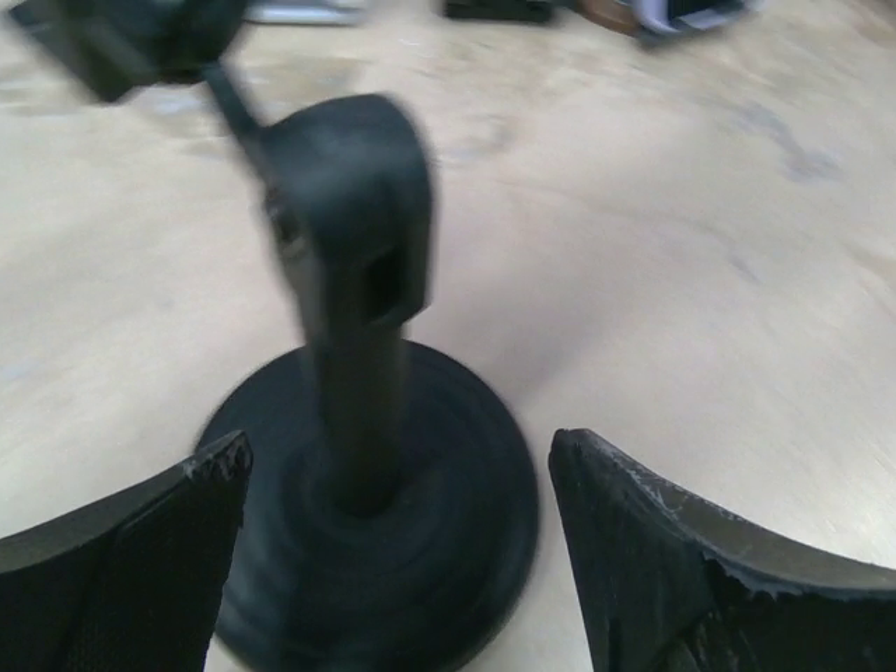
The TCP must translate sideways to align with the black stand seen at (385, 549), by 0.011 metres to the left.
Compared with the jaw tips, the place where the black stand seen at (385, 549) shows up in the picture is lower.
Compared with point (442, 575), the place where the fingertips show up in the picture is higher.
